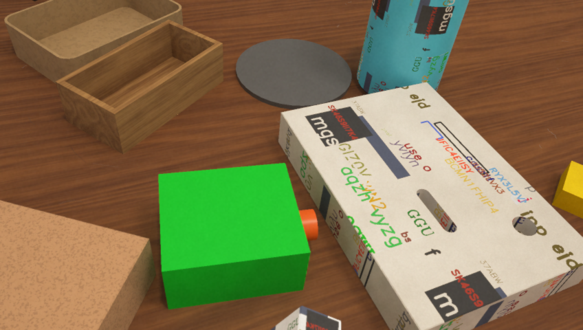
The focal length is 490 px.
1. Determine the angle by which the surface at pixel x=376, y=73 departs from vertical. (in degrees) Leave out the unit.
0
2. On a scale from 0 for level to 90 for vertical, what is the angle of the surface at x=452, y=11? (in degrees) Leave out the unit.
90
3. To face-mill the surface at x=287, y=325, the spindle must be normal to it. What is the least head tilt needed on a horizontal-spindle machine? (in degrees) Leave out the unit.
26
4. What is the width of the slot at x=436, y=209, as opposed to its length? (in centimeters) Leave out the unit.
0.8
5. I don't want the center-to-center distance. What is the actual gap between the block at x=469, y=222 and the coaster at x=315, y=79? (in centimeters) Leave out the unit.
2.6
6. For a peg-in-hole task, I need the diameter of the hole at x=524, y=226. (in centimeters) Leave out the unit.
1.4
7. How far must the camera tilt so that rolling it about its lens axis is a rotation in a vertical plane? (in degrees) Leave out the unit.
45
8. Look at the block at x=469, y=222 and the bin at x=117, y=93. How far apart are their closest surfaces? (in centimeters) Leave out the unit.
7.5
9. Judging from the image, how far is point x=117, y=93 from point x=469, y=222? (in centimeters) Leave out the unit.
26.0
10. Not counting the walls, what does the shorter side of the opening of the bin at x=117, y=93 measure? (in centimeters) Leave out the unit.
4.6
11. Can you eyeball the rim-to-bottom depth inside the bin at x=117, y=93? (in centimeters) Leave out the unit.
3.0
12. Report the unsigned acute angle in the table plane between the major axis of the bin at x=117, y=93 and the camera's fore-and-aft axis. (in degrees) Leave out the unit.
28
